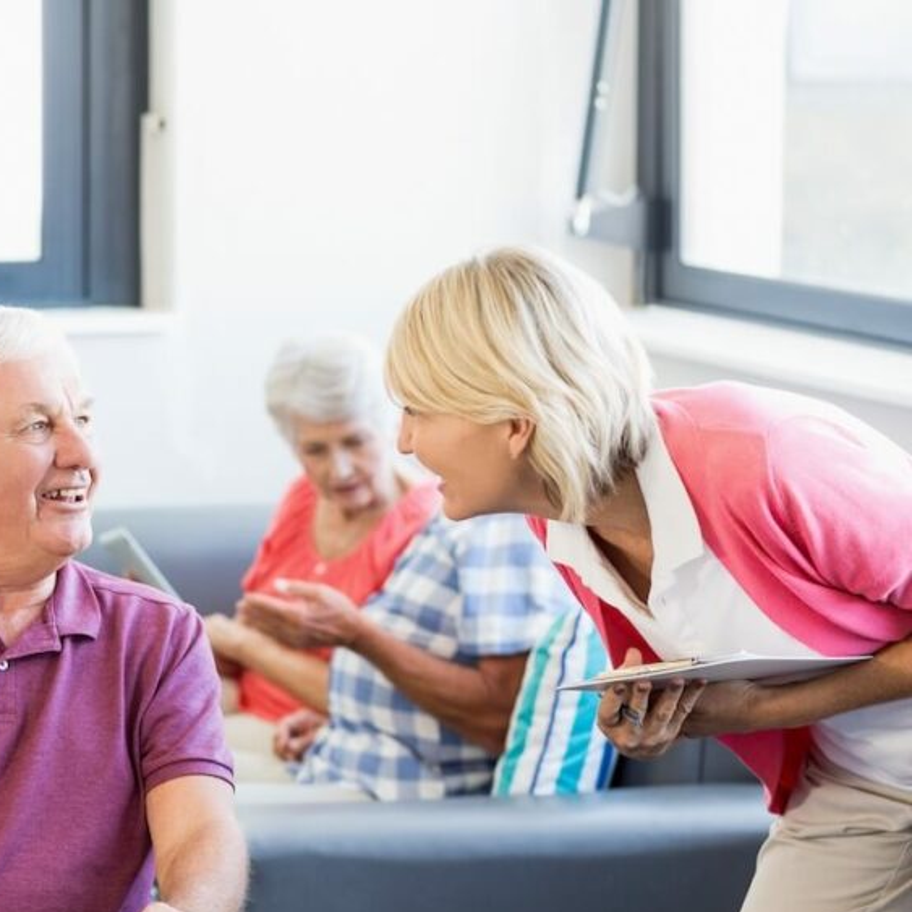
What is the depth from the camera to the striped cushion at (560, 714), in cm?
511.1
